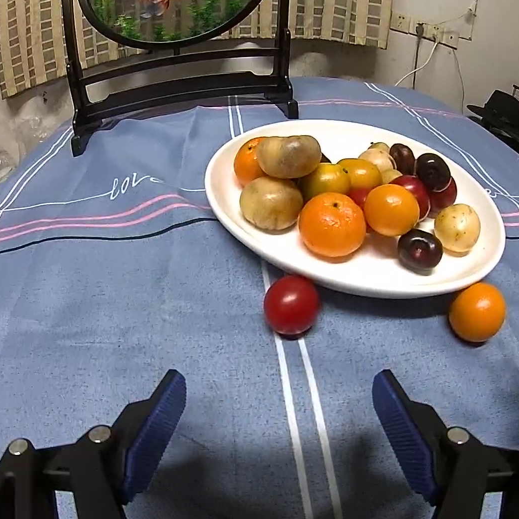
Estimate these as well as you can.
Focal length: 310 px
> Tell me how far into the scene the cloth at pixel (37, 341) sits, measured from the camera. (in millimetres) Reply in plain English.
155 mm or so.
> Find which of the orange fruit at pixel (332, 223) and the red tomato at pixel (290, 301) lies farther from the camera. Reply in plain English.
It would be the orange fruit.
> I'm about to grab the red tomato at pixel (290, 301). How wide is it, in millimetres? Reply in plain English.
Around 29 mm across.
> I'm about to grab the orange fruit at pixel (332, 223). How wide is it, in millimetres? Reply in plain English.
Best guess: 43 mm.
